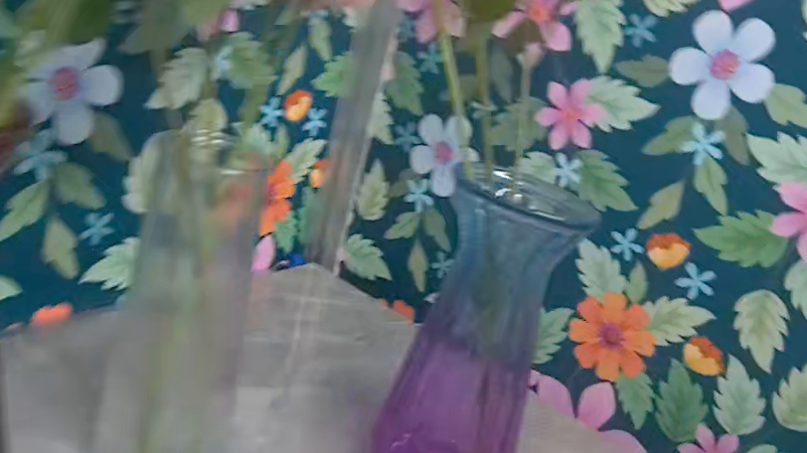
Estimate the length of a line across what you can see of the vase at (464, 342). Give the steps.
True size ≈ 8.0 cm
Edge pixels: (420, 327), (531, 365)
Size in the image = √((531 − 420)² + (365 − 327)²) = 117 px
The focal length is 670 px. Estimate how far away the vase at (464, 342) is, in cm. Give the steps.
Depth = focal length × true size / size in the image = 670 × 8.0 / 117 = 45.8 cm
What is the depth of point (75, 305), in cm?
59.8
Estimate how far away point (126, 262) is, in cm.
62.9
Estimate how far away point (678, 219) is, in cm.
64.9
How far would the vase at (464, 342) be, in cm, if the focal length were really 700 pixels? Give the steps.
Depth = focal length × true size / size in the image = 700 × 8.0 / 117 = 47.9 cm
